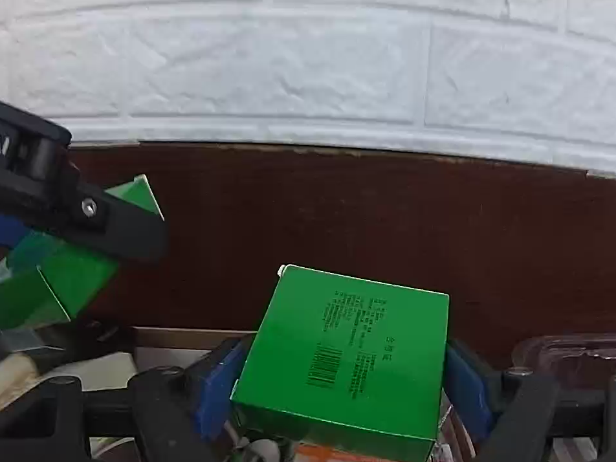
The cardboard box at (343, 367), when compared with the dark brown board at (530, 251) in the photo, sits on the left.
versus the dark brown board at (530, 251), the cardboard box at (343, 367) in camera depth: closer
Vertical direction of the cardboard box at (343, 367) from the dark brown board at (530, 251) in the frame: down
